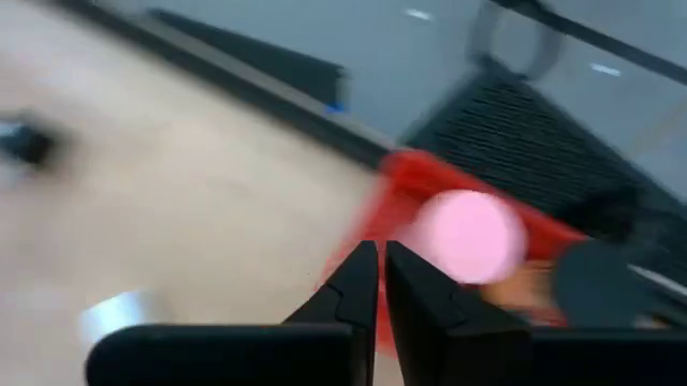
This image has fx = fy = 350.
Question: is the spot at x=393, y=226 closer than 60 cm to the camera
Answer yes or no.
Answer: yes

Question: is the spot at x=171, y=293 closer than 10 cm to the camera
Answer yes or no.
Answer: no

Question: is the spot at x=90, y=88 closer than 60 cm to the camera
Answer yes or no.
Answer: yes

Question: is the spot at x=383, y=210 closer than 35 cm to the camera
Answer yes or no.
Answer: yes

